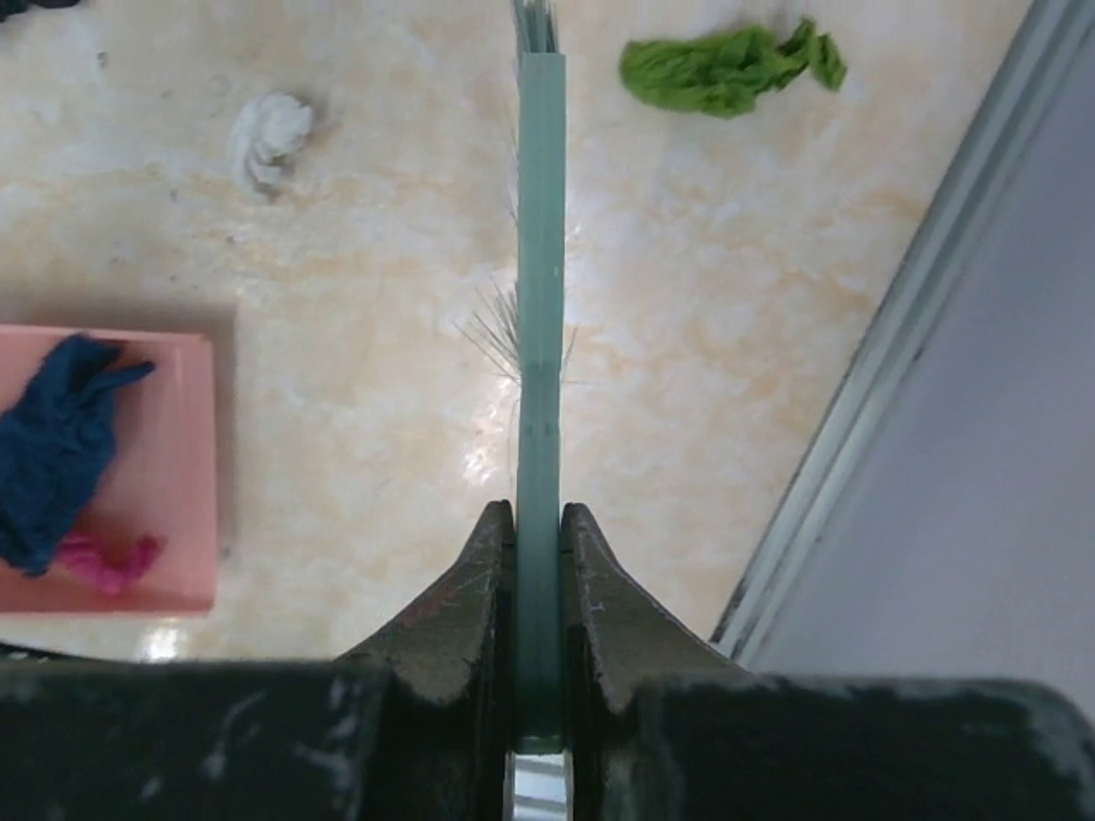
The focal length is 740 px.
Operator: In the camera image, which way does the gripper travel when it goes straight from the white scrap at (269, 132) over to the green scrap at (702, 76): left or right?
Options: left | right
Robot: right
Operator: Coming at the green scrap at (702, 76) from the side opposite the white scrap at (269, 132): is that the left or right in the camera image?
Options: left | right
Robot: right
